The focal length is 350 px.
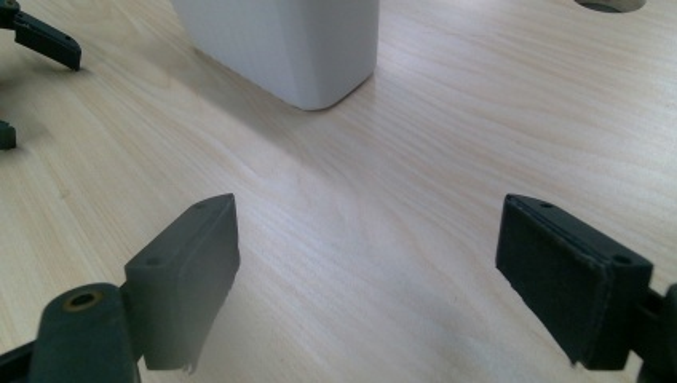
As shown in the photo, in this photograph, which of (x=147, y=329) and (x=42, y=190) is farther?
(x=42, y=190)

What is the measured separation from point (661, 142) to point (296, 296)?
0.666 ft

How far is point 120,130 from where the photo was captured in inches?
8.60

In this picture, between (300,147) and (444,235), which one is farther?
(300,147)

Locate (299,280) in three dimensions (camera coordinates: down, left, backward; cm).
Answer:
(3.9, 1.7, -15.3)

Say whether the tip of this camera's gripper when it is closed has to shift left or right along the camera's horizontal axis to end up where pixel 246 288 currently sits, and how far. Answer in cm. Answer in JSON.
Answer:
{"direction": "left", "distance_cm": 4.9}

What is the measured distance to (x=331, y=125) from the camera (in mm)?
206

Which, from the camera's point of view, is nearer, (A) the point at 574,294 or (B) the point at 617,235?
(A) the point at 574,294

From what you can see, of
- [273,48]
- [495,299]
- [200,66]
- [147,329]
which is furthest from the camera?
[200,66]

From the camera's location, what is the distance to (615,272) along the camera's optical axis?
62 mm

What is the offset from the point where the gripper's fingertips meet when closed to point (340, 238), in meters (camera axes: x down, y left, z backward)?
(0.016, 0.007, -0.051)

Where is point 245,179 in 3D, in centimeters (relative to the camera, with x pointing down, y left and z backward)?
(-0.6, 5.0, -18.7)

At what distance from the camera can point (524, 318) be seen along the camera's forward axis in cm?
13.7

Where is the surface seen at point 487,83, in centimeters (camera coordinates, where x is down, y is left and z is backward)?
(-6.7, -9.4, -21.7)

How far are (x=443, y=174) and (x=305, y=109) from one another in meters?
0.089

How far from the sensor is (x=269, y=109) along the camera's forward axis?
0.218m

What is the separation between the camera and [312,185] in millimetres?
182

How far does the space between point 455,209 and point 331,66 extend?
100 millimetres

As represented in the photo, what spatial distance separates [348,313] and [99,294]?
3.94 inches

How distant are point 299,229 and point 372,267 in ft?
0.130

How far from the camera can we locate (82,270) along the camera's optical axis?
16.4cm

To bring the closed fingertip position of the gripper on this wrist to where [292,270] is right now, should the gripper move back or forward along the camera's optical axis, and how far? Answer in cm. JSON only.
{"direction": "forward", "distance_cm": 4.3}

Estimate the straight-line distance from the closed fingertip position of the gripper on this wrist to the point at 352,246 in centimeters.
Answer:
5.2

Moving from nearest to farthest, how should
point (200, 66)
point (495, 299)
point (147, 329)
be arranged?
point (147, 329) < point (495, 299) < point (200, 66)

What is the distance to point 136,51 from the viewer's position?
0.883 feet

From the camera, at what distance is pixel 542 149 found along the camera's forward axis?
7.26 inches

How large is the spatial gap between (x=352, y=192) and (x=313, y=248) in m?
0.036
